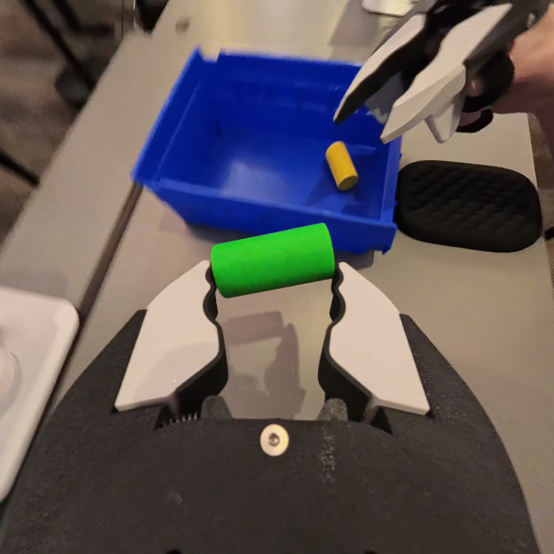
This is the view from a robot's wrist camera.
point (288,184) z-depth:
35.4 cm
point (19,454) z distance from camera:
26.3 cm
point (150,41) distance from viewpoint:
48.1 cm
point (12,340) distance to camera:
30.3 cm
